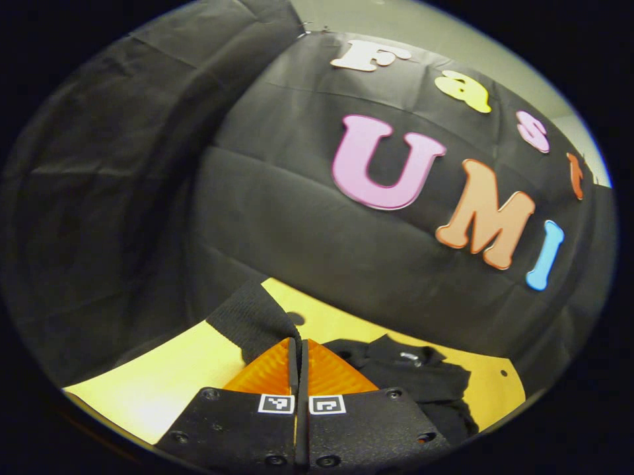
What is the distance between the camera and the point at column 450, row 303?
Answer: Approximately 0.568 m
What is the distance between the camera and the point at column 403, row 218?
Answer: Approximately 0.568 m
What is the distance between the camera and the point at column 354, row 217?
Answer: Approximately 0.588 m
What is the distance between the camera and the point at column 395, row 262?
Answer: Approximately 0.584 m
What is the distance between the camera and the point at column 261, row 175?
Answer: Approximately 0.631 m
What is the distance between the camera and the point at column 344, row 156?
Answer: Approximately 0.602 m
